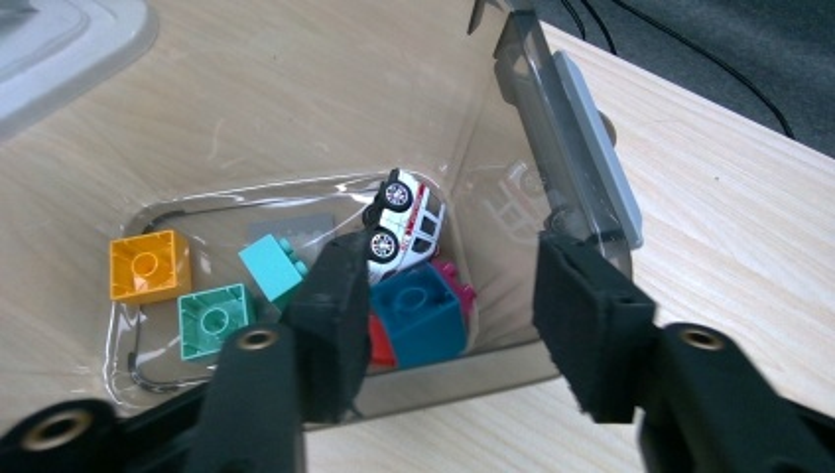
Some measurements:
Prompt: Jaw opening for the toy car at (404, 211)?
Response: 4.1 cm.

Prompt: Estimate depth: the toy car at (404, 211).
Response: 21.8 cm.

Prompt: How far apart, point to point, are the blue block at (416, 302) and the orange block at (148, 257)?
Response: 14.2 cm.

